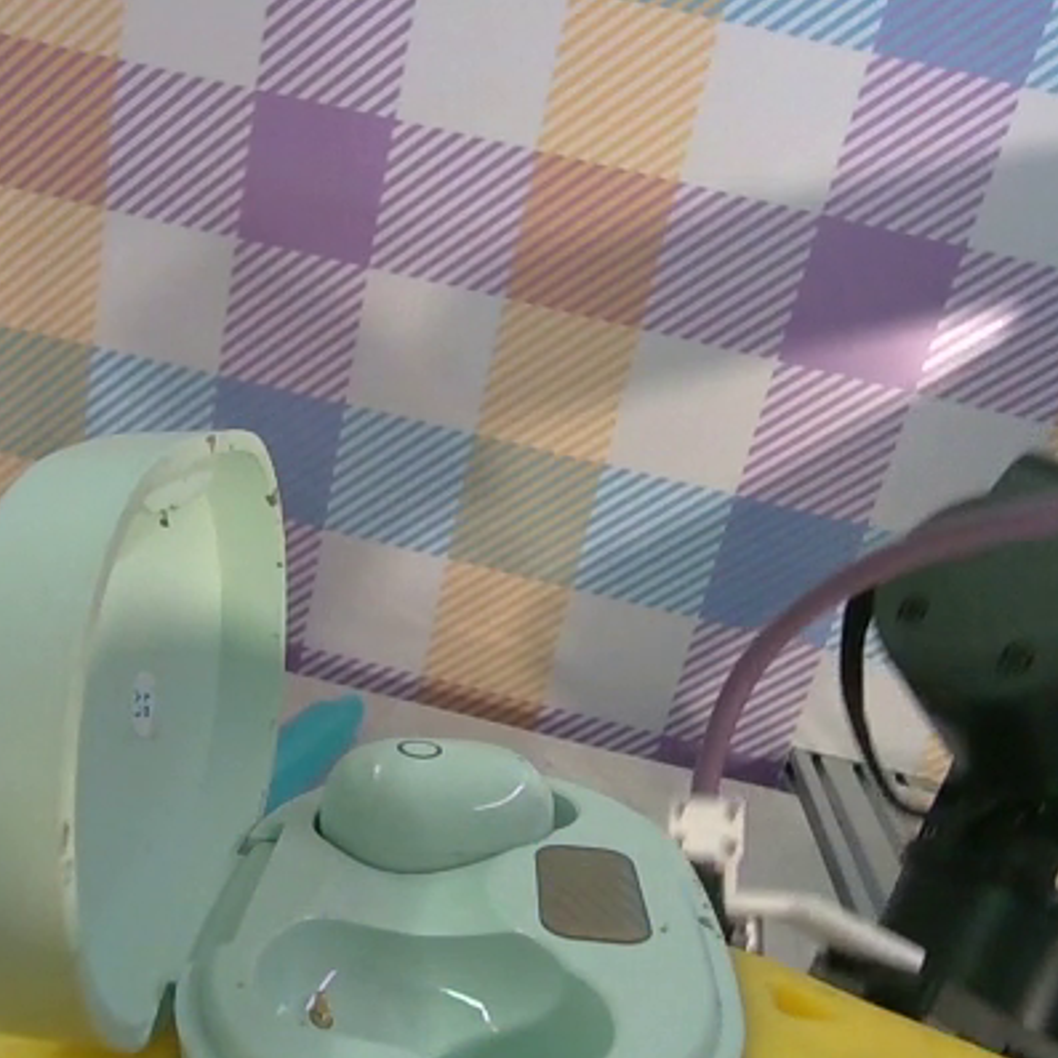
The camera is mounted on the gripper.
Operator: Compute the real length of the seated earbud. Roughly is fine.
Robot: ~2 cm
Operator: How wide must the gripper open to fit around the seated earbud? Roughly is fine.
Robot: ~1 cm
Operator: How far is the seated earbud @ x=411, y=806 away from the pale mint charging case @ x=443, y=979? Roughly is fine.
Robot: ~2 cm
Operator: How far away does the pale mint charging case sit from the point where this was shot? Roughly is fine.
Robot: ~7 cm
